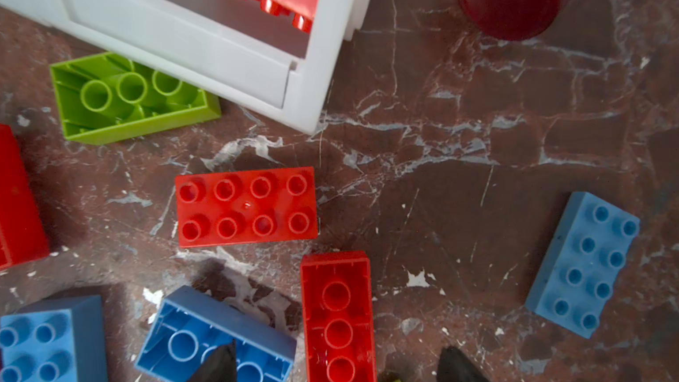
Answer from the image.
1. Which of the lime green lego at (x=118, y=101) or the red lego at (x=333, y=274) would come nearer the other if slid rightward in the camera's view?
the lime green lego
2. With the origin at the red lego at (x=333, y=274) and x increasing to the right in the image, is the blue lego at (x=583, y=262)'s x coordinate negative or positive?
positive
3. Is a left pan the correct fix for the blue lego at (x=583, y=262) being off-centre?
no
